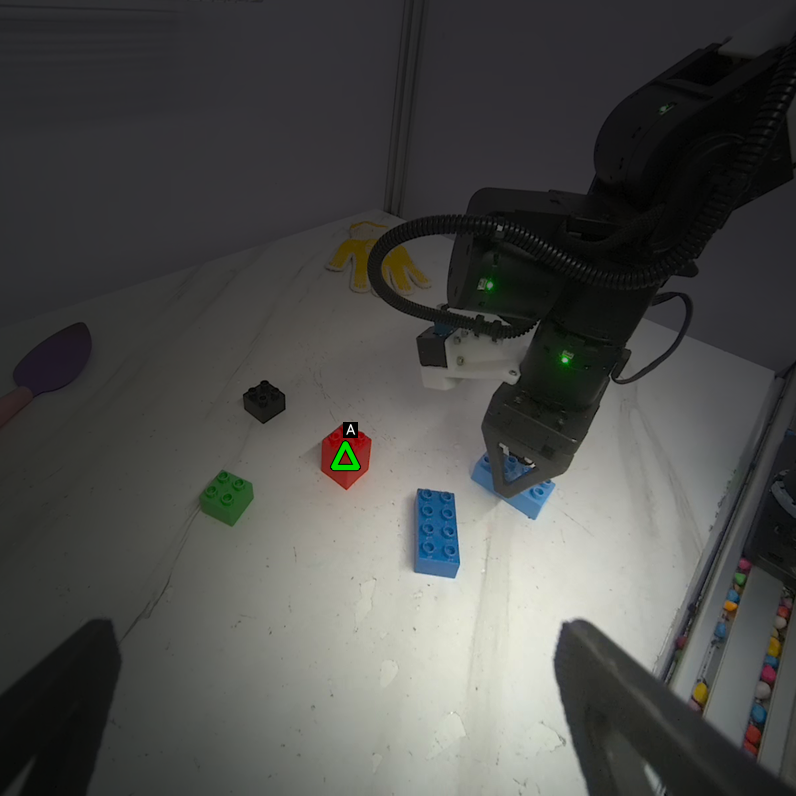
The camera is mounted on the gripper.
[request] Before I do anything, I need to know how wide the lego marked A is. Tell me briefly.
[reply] About 2.1 inches across.
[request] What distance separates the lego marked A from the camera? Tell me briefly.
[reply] 15.3 inches.
